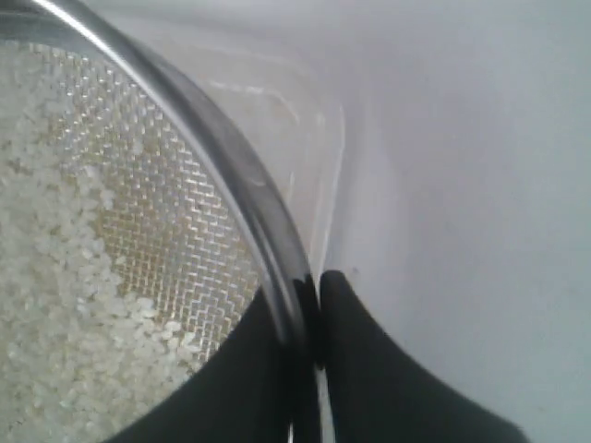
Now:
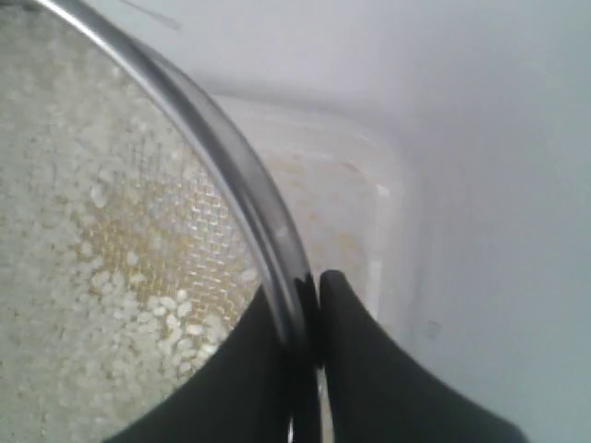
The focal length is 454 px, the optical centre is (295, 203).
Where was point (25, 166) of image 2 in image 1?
out of view
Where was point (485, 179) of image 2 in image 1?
[438, 118]
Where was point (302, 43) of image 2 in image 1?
out of view
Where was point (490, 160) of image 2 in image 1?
[444, 97]
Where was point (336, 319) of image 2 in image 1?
on the gripper
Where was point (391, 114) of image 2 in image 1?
[339, 47]
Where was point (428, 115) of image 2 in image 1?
[378, 48]
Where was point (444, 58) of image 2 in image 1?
out of view
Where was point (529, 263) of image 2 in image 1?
[482, 208]
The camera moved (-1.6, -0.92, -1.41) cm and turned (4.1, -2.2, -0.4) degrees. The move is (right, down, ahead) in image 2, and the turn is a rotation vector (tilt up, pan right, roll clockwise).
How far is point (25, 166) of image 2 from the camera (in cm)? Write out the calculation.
In image 1: out of view, so can't triangulate
Depth ≈ 13.4 cm
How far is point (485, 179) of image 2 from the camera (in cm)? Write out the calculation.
In image 1: (438, 118)
Lens distortion: small
Without the rotation = (438, 118) rotated by (-4.1, 2.2, 0.4) degrees = (456, 151)
Parallax in x = 456 - 485 = -29 px
Pixels from centre = 456 - 295 = 161 px
Depth = (focal length · move right - pixels from centre · move ahead) / parallax = (454 · (-1.6) - 161 · (-1.41)) / (-29) = (-726.4 - (-227.01)) / (-29) = -499.39 / (-29) = 17.2 cm
